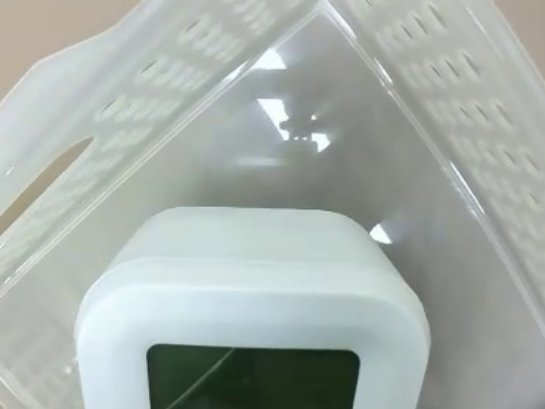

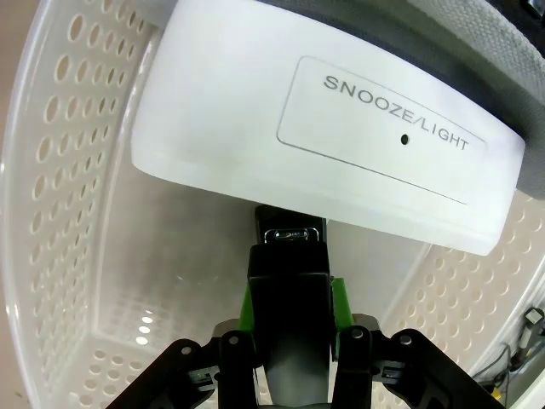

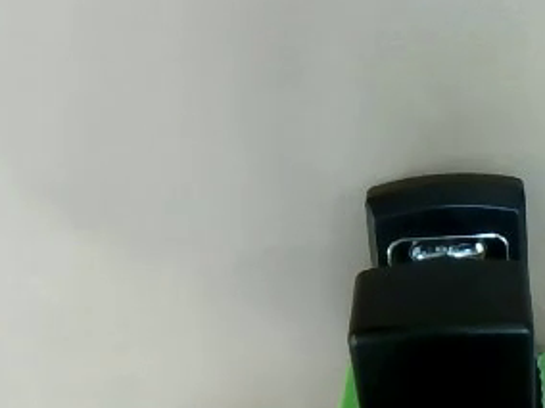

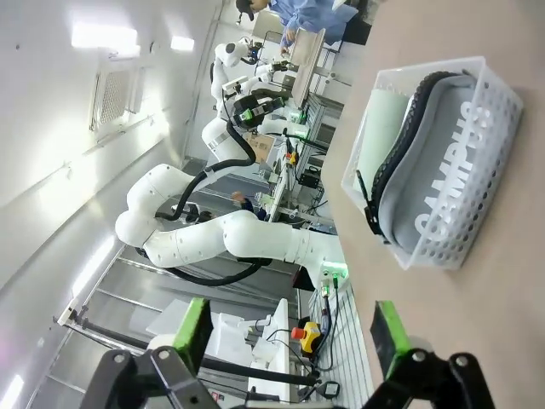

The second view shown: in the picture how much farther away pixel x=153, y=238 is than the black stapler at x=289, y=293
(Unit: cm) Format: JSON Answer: {"estimate_cm": 4.4}
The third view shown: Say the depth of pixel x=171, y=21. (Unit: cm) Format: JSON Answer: {"estimate_cm": 15.3}
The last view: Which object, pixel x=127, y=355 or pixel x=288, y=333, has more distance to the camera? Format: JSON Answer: {"estimate": "pixel x=288, y=333"}
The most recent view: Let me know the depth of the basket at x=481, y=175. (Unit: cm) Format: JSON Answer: {"estimate_cm": 24.7}
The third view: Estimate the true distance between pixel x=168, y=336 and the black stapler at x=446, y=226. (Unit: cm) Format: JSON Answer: {"estimate_cm": 8.1}
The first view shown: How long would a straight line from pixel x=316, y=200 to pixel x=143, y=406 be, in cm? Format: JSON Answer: {"estimate_cm": 9.8}
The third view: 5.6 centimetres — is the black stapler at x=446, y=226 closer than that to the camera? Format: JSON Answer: {"estimate": false}
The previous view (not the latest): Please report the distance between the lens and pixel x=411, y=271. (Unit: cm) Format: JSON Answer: {"estimate_cm": 11.5}
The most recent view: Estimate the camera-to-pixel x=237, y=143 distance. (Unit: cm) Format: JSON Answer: {"estimate_cm": 92.1}
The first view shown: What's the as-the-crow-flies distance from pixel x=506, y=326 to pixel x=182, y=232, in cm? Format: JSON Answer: {"estimate_cm": 13.3}
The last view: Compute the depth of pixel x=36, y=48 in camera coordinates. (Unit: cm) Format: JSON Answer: {"estimate_cm": 133.3}
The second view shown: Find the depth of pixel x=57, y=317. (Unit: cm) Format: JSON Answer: {"estimate_cm": 11.0}
